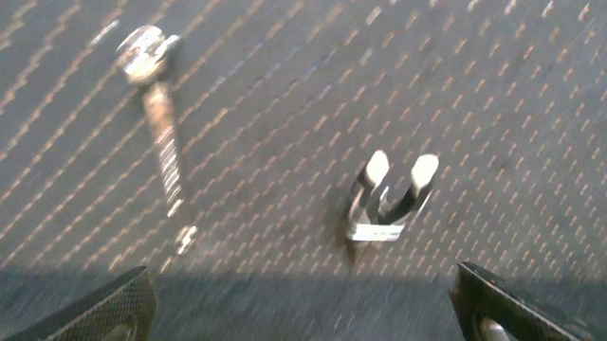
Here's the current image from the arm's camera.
Q1. Is the bare double-prong hook at (389, 193) located on the left relative to the gripper in this image?
(a) No (b) Yes
A1. a

Q2. In the end effector's frame, what displacement reaches the silver wrench at (156, 113)?
(a) right: 11.7 centimetres, up: 1.0 centimetres, forward: 15.1 centimetres (b) left: 11.7 centimetres, up: 1.0 centimetres, forward: 15.1 centimetres
A2. b

Q3. How far does the hand need to go straight ahead to be even with the bare double-prong hook at (389, 193)?
(a) 17.3 centimetres (b) 29.0 centimetres
A3. a

